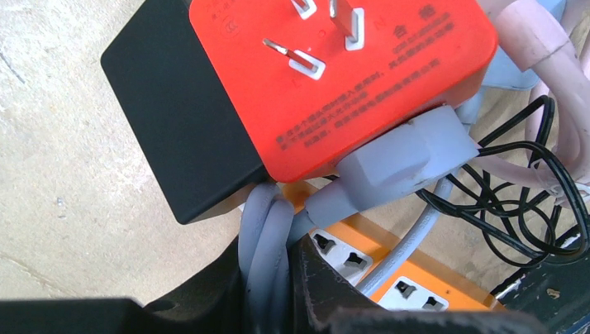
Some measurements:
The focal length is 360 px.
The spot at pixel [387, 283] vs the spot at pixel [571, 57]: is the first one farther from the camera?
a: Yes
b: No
a: Yes

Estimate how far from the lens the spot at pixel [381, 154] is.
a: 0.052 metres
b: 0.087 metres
b: 0.087 metres

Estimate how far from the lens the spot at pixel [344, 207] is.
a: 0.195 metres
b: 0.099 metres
b: 0.099 metres

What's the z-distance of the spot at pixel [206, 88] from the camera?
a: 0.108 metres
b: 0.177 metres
a: 0.108 metres

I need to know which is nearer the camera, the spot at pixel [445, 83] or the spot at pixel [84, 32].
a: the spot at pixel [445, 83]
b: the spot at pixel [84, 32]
a: the spot at pixel [445, 83]

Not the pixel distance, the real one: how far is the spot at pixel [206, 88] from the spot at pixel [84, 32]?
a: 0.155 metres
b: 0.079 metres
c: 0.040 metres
b: 0.079 metres

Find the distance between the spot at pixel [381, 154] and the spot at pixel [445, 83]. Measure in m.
0.022 metres

